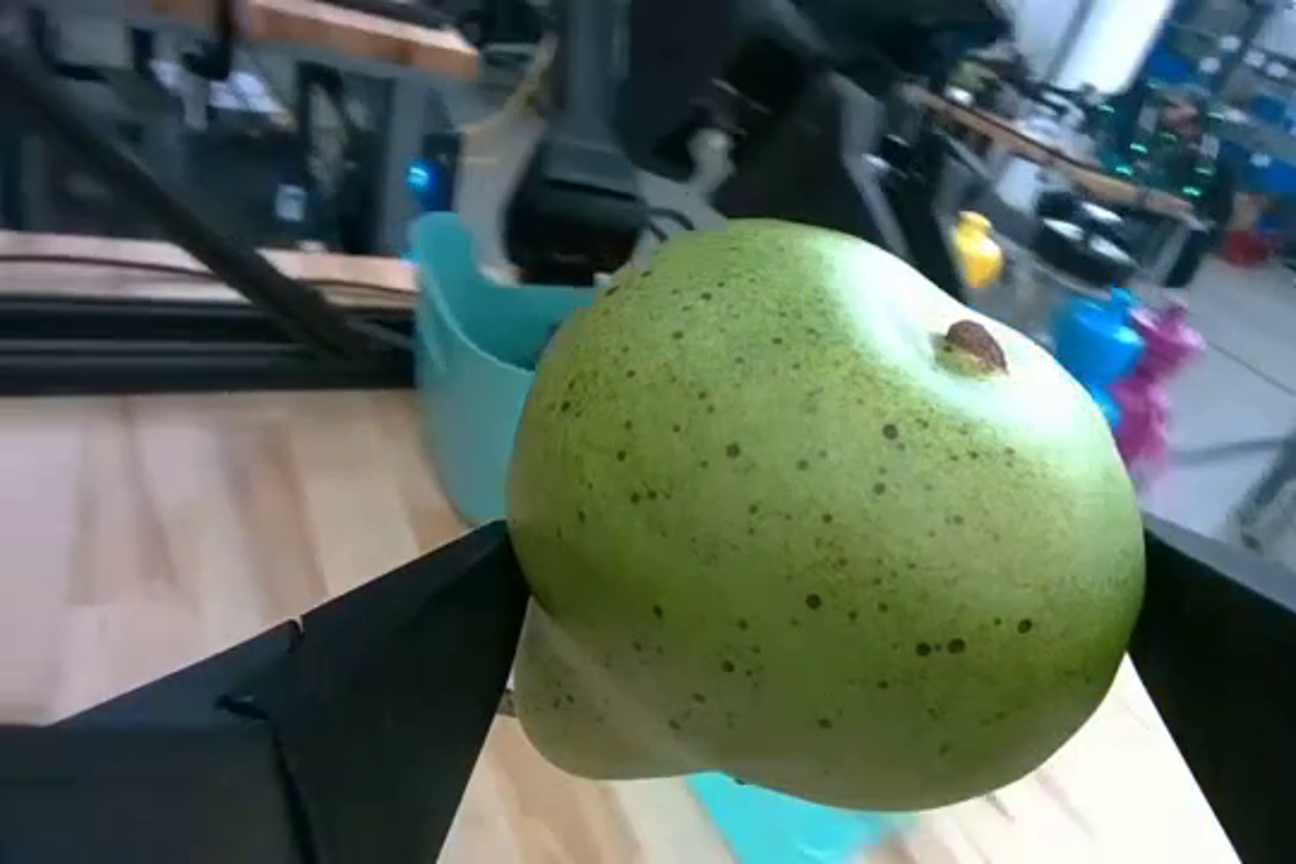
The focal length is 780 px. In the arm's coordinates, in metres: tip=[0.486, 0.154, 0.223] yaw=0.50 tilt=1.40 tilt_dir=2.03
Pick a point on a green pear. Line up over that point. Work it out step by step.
Green pear: at (826, 529)
Going straight down, the gripper lands at: (835, 558)
Offset right in the picture ≈ -0.009 m
Offset up in the picture ≈ -0.023 m (measured parallel to the ground, though from here the point appears above the landing spot)
Picture right, in the arm's axes = (cos(yaw), sin(yaw)) = (cos(0.50), sin(0.50)) = (0.878, 0.479)
Picture up, in the arm's axes = (-sin(yaw), cos(yaw)) = (-0.479, 0.878)
Move = offset right × picture right + offset up × picture up = -0.009 × (0.878, 0.479) + (-0.023) × (-0.479, 0.878) = (0.003, -0.025) m
Goal = tip + move = (0.486, 0.154) + (0.003, -0.025) = (0.489, 0.129) m
Length of the move = √(0.003² + (-0.025)²) = 0.025 m
Lined up before the move (within 0.02 m)? 0.025 ≥ 0.02, so no
